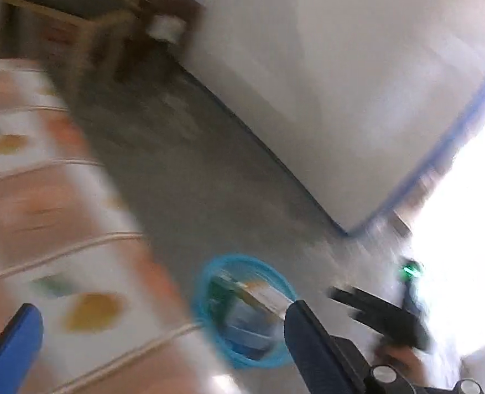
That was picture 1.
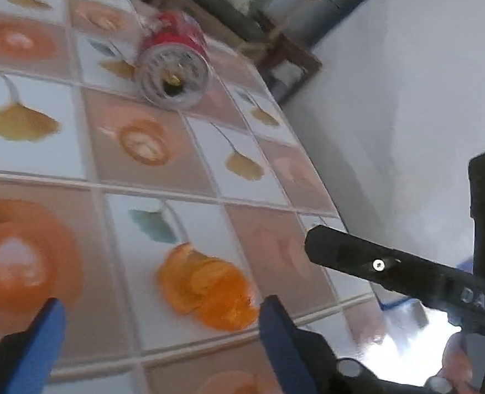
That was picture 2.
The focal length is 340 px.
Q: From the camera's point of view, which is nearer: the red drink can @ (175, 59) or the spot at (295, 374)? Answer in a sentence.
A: The spot at (295, 374) is nearer the lens.
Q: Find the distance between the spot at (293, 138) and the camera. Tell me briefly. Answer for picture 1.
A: Maybe 149.7 cm.
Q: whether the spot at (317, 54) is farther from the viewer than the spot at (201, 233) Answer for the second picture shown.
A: Yes
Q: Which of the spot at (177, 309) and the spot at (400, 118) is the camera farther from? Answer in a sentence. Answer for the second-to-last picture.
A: The spot at (400, 118) lies farther out.
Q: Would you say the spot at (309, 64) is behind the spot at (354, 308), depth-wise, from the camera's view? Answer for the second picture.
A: Yes
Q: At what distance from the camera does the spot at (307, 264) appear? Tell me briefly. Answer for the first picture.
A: Close to 117.4 cm.
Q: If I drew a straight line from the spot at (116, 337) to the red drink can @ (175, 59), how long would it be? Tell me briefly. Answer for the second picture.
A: 20.5 cm
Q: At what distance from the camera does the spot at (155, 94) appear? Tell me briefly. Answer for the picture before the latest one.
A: Roughly 146.3 cm.
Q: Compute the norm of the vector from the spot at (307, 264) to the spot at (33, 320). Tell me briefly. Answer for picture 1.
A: Around 113.8 cm, point to point.
